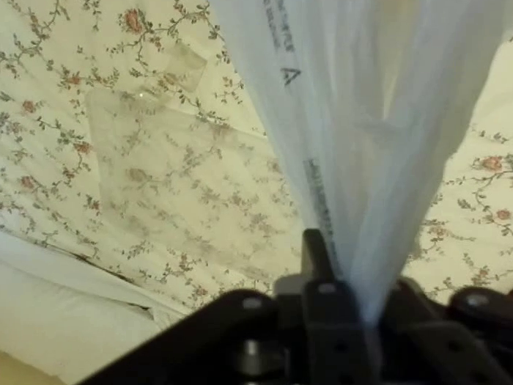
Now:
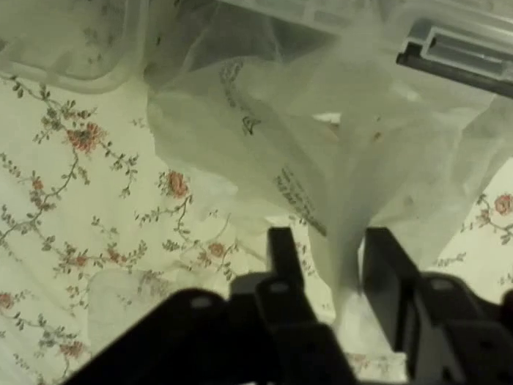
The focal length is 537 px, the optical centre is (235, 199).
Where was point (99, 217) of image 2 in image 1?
[81, 46]
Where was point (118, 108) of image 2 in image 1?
out of view
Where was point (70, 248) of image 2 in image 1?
[65, 69]
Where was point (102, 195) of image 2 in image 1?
[80, 29]
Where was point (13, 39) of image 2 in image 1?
out of view
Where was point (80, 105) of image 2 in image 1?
out of view
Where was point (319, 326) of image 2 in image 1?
on the gripper
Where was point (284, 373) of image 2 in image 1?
on the gripper
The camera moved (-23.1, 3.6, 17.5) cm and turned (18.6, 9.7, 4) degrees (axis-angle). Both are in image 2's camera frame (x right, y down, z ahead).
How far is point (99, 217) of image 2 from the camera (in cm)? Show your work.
In image 1: (81, 46)
Lens distortion: small
Without the rotation = (81, 46) rotated by (-18.6, -9.7, -4) degrees = (-21, 235)
Disparity in x = -21 − 99 = -120 px
Pixels from centre = -21 − 235 = -256 px
Depth = (focal length × move right − pixels from centre × move ahead) ÷ disparity = (537 × (-23.1) − (-256) × 17.5) ÷ (-120) = (-12404.7 − (-4480)) ÷ (-120) = -7924.7 ÷ (-120) = 66.0 cm
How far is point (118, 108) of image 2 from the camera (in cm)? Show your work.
In image 1: out of view, so can't triangulate
Depth ≈ 58.4 cm
